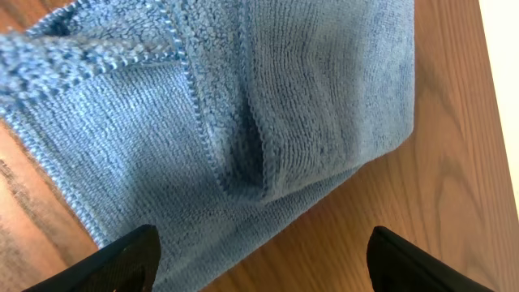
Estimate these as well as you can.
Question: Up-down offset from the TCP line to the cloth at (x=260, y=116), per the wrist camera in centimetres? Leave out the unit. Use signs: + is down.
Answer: -4.0

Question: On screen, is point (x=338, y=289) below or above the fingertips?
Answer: below

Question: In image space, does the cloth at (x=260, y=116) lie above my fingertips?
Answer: yes

